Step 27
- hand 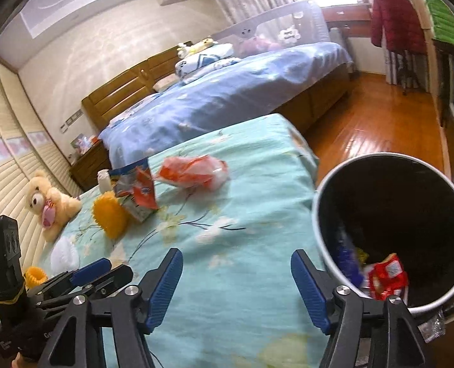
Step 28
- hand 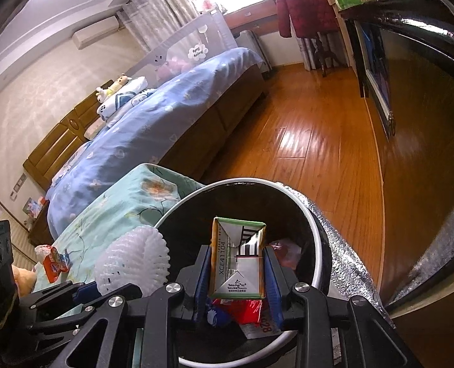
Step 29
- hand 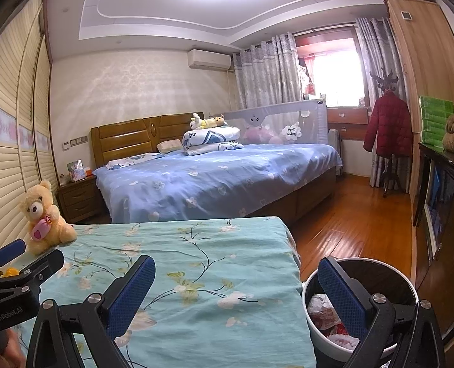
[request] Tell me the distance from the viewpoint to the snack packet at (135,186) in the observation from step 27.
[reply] 23.8 centimetres.
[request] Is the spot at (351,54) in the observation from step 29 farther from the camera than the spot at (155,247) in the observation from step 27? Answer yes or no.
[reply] Yes.
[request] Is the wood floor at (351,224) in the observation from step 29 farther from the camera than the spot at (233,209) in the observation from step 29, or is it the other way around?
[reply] The wood floor at (351,224) in the observation from step 29.
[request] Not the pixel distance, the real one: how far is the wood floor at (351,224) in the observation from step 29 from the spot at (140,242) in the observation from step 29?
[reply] 136.8 centimetres.
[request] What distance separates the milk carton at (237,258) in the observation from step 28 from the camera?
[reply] 11.1 centimetres.
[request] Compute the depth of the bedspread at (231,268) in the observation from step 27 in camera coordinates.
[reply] 15.5 centimetres.
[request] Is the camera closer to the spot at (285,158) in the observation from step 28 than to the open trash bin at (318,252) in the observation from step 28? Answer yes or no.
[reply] No.
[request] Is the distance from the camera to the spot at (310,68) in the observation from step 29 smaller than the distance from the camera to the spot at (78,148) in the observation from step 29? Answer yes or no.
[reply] No.
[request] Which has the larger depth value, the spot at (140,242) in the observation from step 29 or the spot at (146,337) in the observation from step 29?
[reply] The spot at (140,242) in the observation from step 29.
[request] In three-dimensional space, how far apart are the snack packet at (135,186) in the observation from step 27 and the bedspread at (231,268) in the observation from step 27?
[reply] 16.4 centimetres.
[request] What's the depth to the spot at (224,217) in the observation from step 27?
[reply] 20.3 centimetres.
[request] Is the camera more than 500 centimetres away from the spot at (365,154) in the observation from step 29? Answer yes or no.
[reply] No.
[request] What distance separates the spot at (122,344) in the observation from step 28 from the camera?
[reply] 4.5 centimetres.
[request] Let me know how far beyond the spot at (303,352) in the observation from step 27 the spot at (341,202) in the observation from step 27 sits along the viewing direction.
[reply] 12.3 centimetres.
